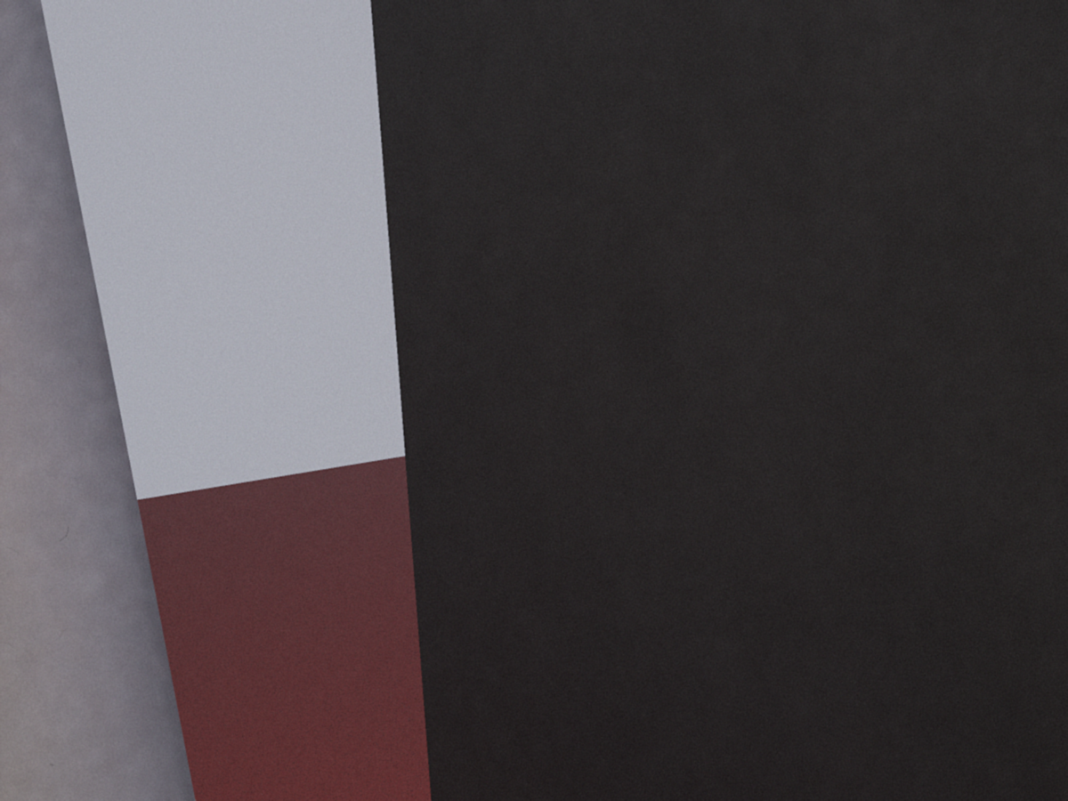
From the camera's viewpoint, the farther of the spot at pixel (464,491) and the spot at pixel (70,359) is the spot at pixel (464,491).
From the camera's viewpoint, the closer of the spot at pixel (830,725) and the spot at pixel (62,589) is the spot at pixel (62,589).
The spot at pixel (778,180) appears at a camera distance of 654mm.
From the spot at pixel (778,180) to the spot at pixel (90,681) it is 346mm.
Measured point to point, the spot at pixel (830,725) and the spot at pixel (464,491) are 316mm apart.
